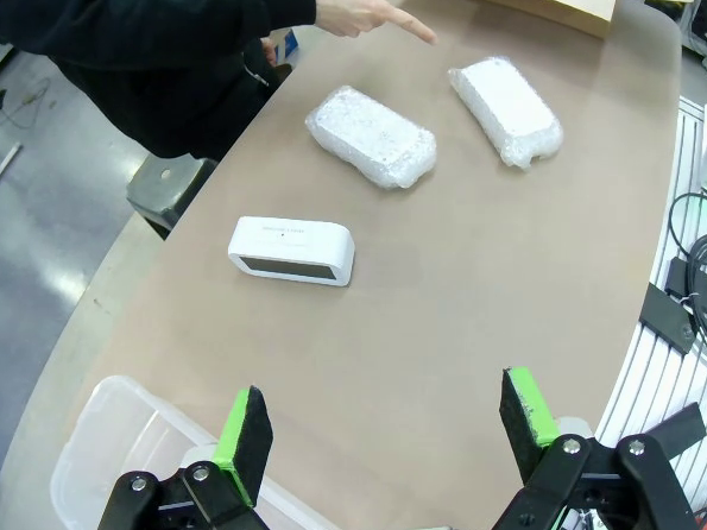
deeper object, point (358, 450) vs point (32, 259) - Point (32, 259)
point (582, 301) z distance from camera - 44.5 cm
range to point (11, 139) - 225.6 cm
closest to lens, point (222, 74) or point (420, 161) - Point (420, 161)
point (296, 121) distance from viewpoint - 60.7 cm
